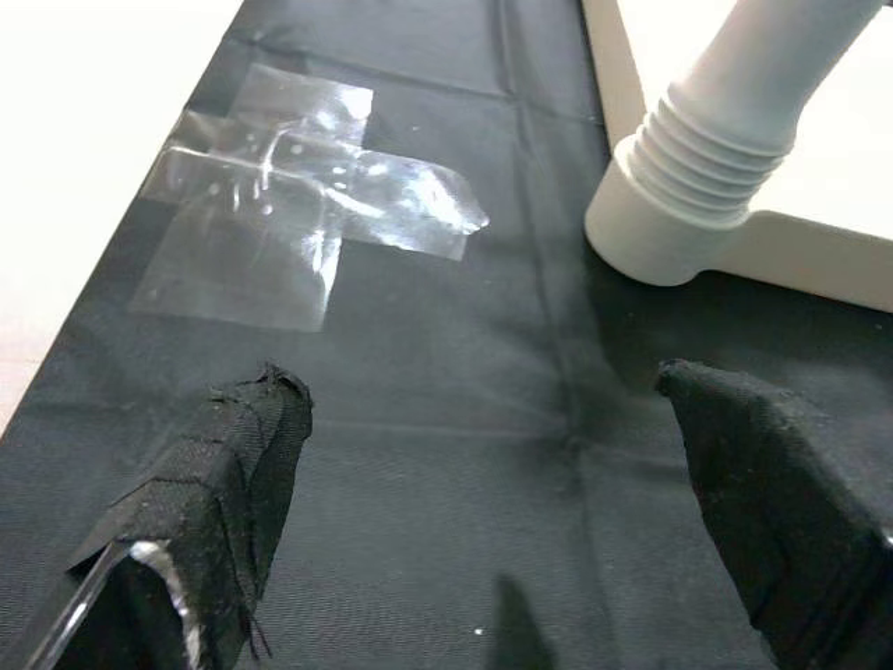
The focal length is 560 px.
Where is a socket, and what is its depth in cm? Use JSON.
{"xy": [705, 168], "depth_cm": 19.1}
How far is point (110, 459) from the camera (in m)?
0.144
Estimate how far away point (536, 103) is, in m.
0.288
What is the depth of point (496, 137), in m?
0.262
